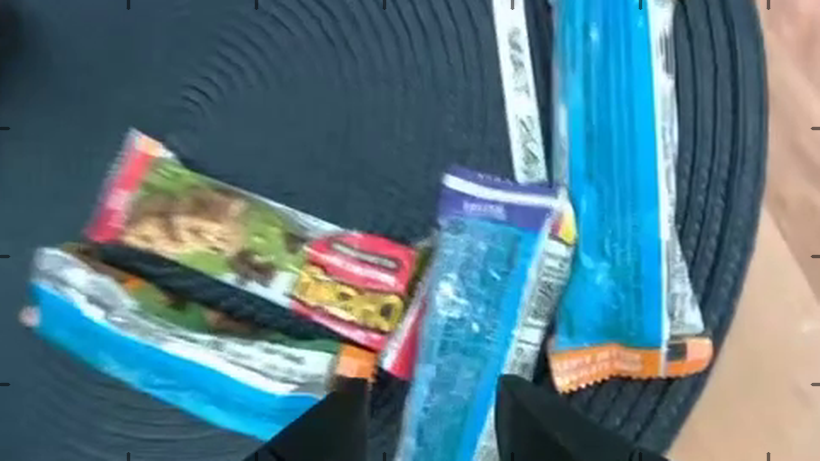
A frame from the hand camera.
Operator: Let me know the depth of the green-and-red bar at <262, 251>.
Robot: 17.1 centimeters
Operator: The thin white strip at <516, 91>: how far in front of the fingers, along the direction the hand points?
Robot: 9.3 centimeters
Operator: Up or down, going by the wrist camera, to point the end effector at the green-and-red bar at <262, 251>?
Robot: Up
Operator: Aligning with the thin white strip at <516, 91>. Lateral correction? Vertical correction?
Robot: 3.2 centimeters right, 6.0 centimeters up
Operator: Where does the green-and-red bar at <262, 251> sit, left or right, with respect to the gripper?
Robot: Left
